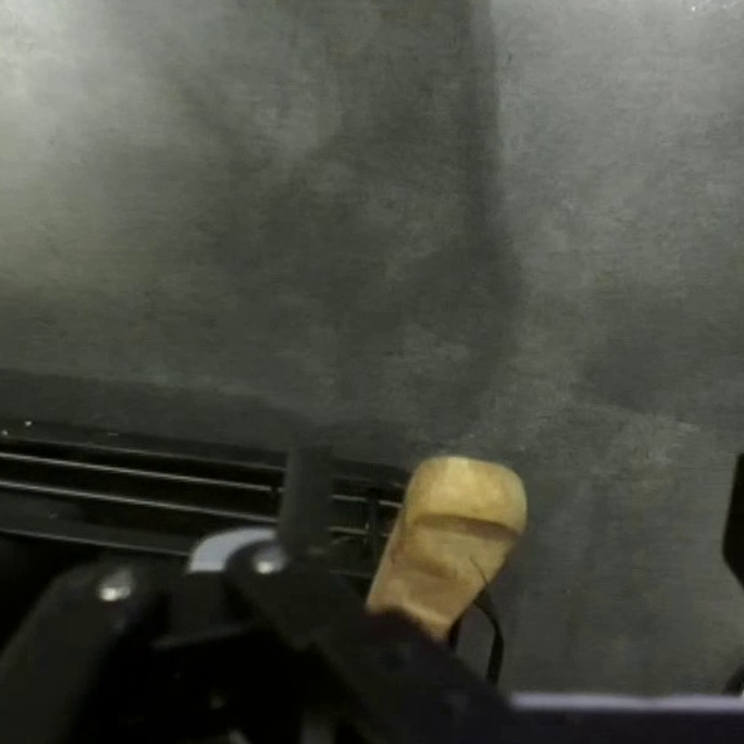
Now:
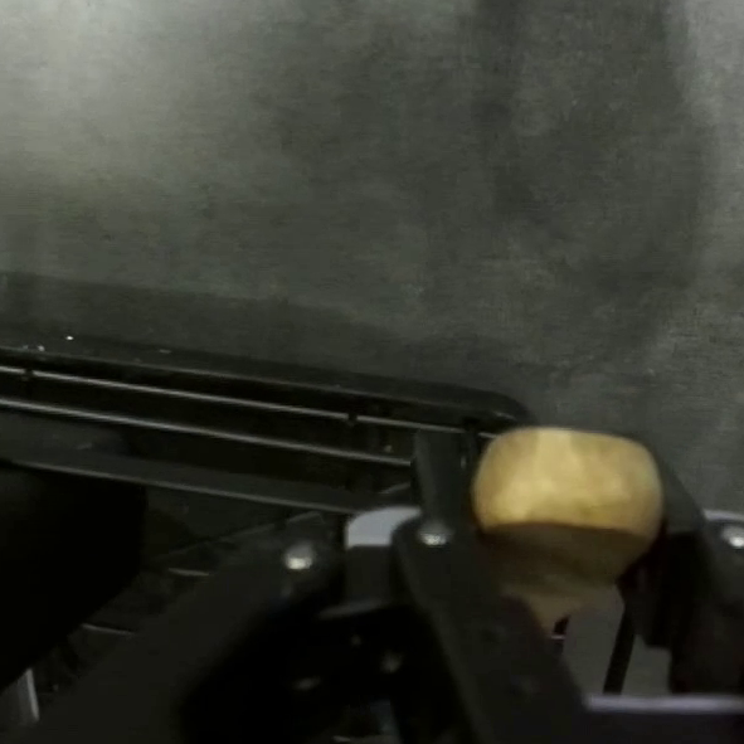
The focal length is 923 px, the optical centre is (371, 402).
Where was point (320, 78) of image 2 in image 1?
[246, 209]
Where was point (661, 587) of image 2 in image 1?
on the gripper
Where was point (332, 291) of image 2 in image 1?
[256, 381]
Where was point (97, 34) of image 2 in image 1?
[58, 169]
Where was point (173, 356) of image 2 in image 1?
[119, 438]
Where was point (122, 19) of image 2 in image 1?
[80, 158]
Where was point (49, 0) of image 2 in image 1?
[17, 141]
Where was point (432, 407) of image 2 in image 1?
[340, 479]
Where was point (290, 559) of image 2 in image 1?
on the gripper
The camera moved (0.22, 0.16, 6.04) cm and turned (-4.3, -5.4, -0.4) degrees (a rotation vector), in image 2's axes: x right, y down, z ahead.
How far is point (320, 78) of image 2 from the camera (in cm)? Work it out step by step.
Same point in image 1: (246, 209)
Lens distortion: small
Without the rotation = (246, 209) rotated by (4.3, 5.4, 0.4) degrees = (334, 137)
Parallax in y = 137 − 78 = 59 px
Pixels from centre = 137 − 402 = -265 px
Depth = (focal length × move down − pixels from centre × move ahead) / parallax = (923 × 0.16 − (-265) × 6.04) / 59 = (147.68 − (-1600.6)) / 59 = 1748.28 / 59 = 29.6 cm
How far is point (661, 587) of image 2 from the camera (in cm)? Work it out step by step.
Same point in image 1: it moves with the camera, so can't triangulate
Depth ≈ 14.0 cm
